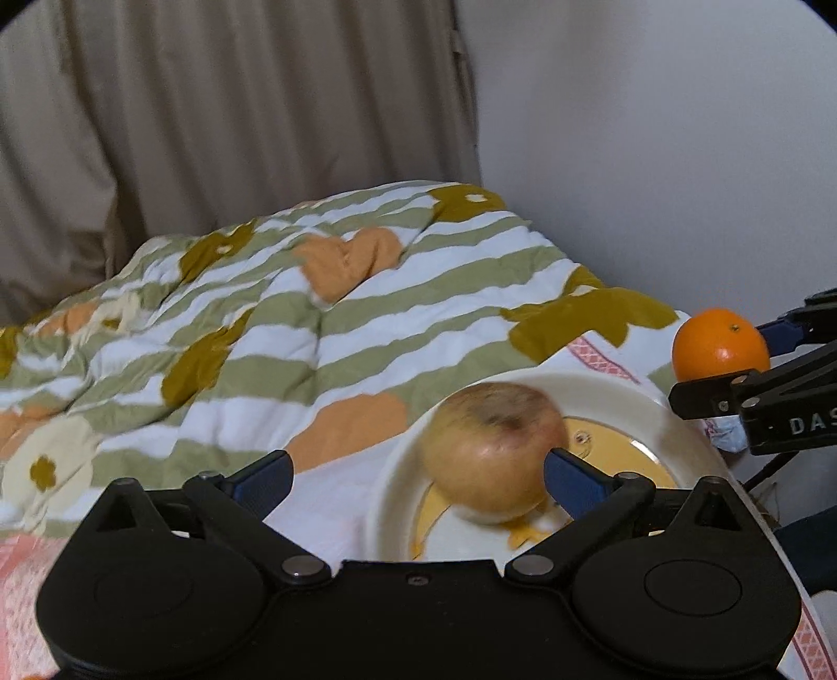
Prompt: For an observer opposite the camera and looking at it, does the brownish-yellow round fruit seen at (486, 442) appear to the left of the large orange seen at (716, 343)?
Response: No

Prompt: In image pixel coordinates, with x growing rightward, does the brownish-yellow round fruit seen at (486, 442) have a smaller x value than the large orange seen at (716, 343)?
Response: Yes

